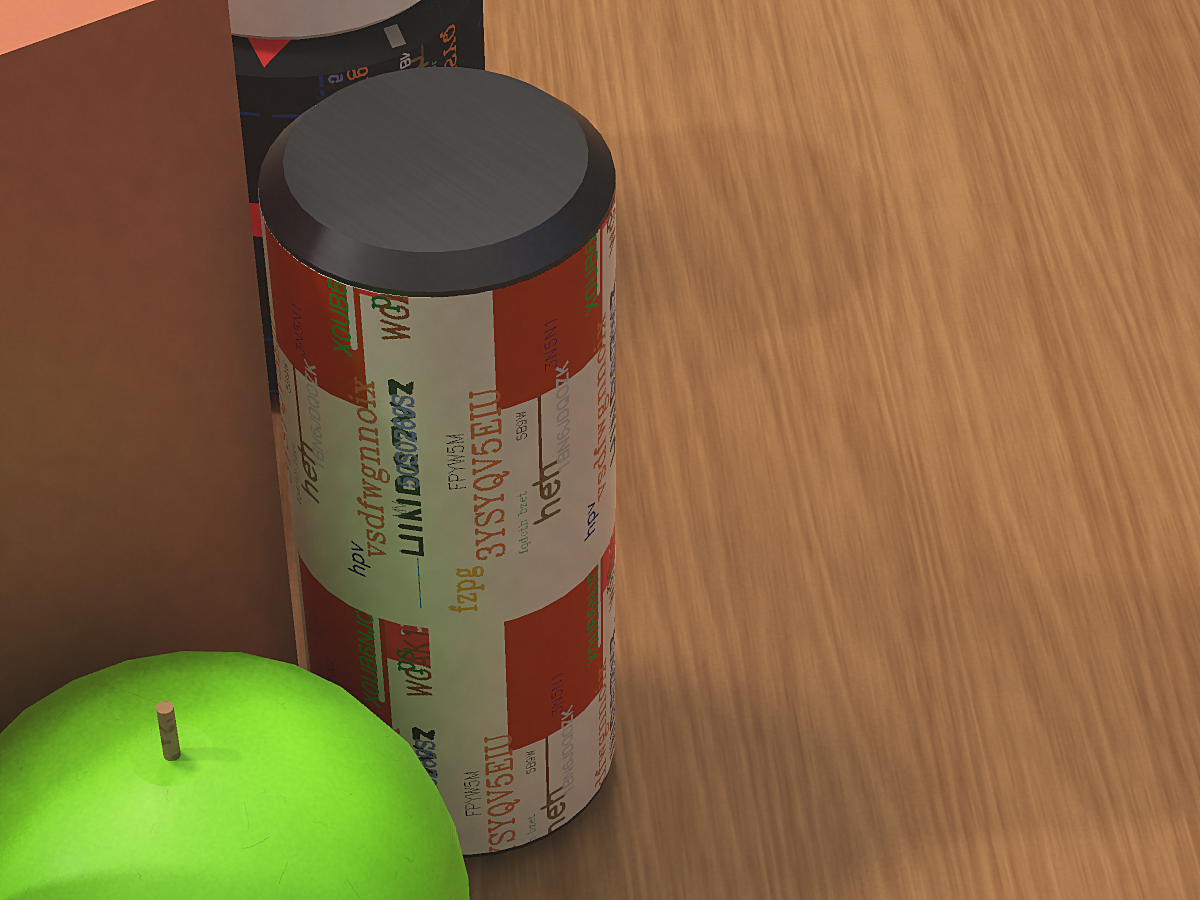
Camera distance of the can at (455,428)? Close to 43.2cm.
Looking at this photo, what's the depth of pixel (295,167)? Around 42.9cm.
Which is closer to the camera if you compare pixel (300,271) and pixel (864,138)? Pixel (300,271).
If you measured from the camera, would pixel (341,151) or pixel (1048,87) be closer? It looks like pixel (341,151) is nearer.
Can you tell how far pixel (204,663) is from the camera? Close to 44.1cm.
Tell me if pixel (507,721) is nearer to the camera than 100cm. yes
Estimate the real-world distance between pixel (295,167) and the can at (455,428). Somewhere around 4.5cm.
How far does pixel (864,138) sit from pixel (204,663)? About 26.6cm.
